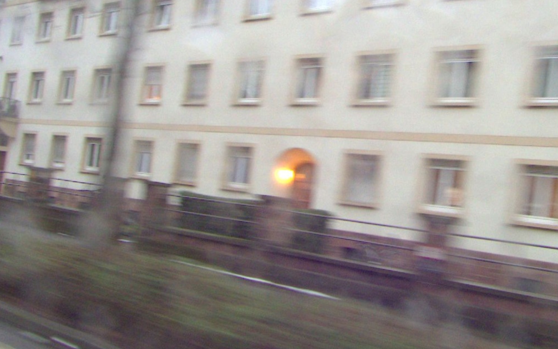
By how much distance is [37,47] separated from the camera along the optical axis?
3034cm

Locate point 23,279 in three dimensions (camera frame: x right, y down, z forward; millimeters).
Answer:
(-2944, 1198, 6880)

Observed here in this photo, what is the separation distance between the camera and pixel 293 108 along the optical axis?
18.8 meters

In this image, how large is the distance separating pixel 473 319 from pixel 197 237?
20.6ft

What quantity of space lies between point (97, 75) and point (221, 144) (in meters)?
9.10

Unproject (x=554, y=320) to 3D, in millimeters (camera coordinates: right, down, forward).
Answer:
(3883, 1979, 7138)

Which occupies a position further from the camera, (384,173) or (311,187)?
(311,187)

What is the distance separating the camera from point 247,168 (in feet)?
65.8

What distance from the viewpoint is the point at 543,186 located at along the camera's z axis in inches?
520

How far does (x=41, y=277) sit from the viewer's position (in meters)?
6.69

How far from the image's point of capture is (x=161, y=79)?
78.4ft

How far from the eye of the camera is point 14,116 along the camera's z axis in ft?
102

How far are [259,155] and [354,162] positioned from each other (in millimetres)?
3939

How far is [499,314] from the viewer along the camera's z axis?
762 cm

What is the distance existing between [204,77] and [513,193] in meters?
13.1

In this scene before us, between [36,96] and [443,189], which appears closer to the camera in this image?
[443,189]

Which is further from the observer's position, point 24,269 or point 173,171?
point 173,171

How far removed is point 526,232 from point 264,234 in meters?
6.98

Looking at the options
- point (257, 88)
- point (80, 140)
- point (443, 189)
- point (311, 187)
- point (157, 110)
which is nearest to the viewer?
point (443, 189)

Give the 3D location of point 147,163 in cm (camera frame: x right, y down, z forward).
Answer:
(-533, -38, 2387)

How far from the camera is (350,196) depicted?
56.0 feet

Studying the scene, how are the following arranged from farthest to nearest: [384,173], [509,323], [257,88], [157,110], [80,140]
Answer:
1. [80,140]
2. [157,110]
3. [257,88]
4. [384,173]
5. [509,323]

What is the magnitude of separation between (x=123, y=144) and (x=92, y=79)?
21.2 metres
